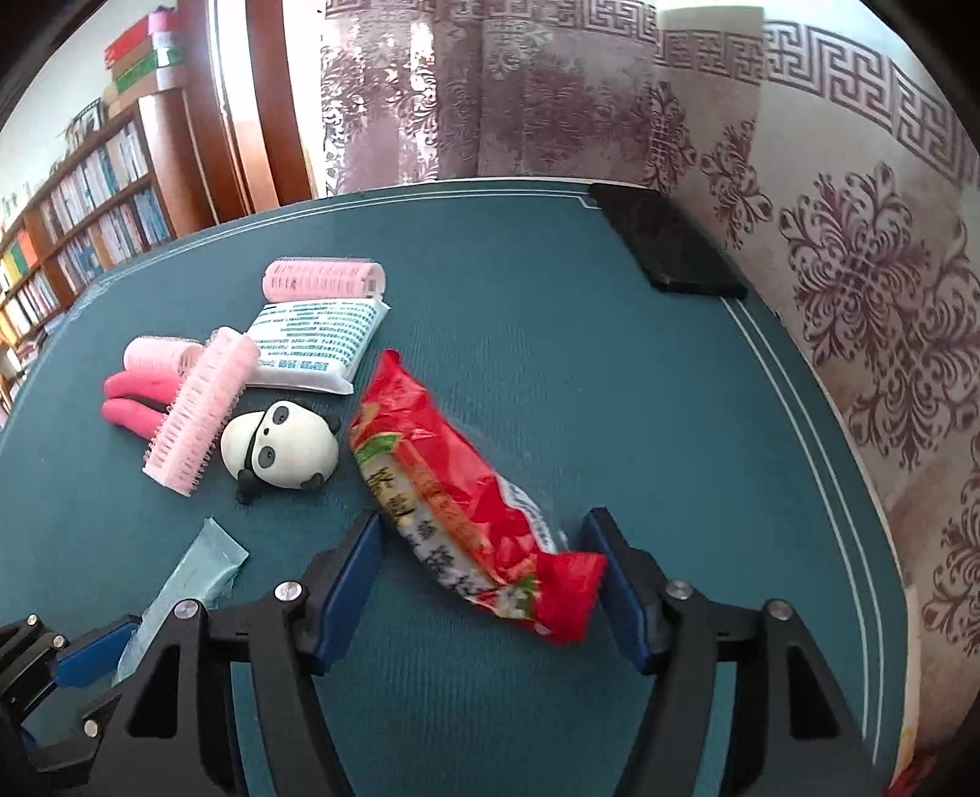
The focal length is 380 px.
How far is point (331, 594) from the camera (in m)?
0.075
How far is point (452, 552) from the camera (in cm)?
9.9
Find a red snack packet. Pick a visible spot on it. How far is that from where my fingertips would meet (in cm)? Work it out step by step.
Where the fingertips would meet: pixel (486, 522), depth ≈ 12.9 cm
Red snack packet: pixel (465, 509), depth ≈ 10.3 cm
Forward = object depth − fingertip depth = 10.3 − 12.9 = -2.6 cm
Right of the fingertips ≈ -0.6 cm
Down from the fingertips ≈ -1.1 cm
Straight-line distance = √(forward² + right² + down²) = √((-2.6)² + (-0.6)² + (-1.1)²) = 2.9 cm
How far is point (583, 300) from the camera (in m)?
0.197
